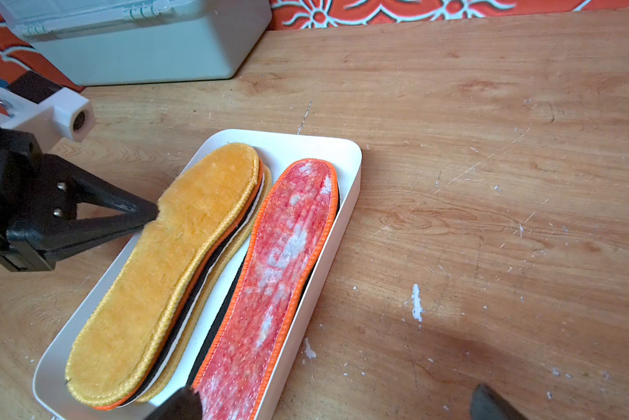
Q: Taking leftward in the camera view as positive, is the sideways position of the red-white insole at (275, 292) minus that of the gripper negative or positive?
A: Positive.
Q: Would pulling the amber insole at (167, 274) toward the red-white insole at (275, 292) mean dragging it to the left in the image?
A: No.
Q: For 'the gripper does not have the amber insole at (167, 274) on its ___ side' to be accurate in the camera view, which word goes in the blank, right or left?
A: Right.
